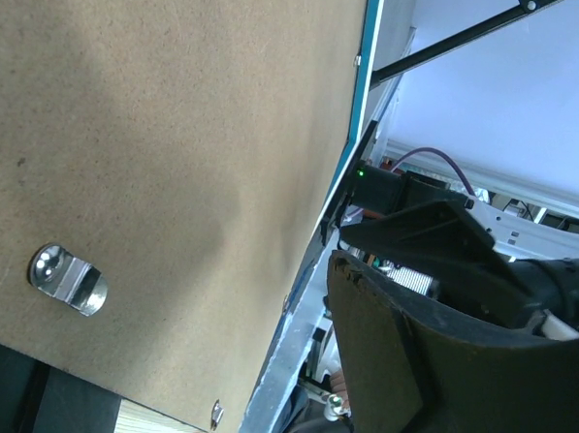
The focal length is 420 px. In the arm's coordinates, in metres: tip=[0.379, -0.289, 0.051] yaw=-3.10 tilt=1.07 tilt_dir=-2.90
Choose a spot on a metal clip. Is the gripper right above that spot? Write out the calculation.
Metal clip: at (64, 277)
Going straight down, the gripper lands at: (206, 242)
Error right in the image ≈ -0.058 m
Error up in the image ≈ 0.046 m (measured in the arm's xy plane; from this camera angle, the point appears below the landing spot)
Image right, in the arm's axes = (cos(yaw), sin(yaw)) = (cos(-3.10), sin(-3.10)) = (-0.999, -0.042)
Image up, in the arm's axes = (-sin(yaw), cos(yaw)) = (0.042, -0.999)
Move = error right × image right + error up × image up = -0.058 × (-0.999, -0.042) + 0.046 × (0.042, -0.999) = (0.060, -0.044) m
New position = tip + move = (0.379, -0.289) + (0.060, -0.044) = (0.439, -0.333) m
Length of the move = √(0.060² + (-0.044)²) = 0.074 m
Lined up (within 0.02 m)? 0.074 ≥ 0.02, so no
